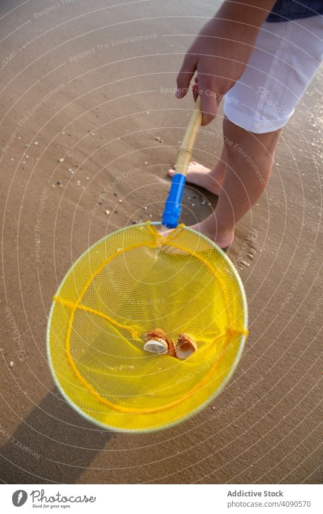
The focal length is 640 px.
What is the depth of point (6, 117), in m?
1.01
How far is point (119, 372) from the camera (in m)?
0.73
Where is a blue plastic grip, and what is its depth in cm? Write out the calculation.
Pixel: (174, 201)
Endpoints: (168, 227), (180, 173)
Apparent size = √((180 - 168)² + (227 - 173)²) = 55 px
Physical size ≈ 6.0 cm
Depth = focal length × physical size / apparent size = 640 × 6.0 / 55 = 69.8 cm
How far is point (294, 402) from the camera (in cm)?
75.7
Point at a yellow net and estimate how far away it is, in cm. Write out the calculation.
Pixel: (134, 309)
Endpoints: (82, 413), (209, 240)
Apparent size = √((209 - 82)² + (413 - 240)²) = 215 px
Physical size ≈ 24.8 cm
Depth = focal length × physical size / apparent size = 640 × 24.8 / 215 = 73.8 cm
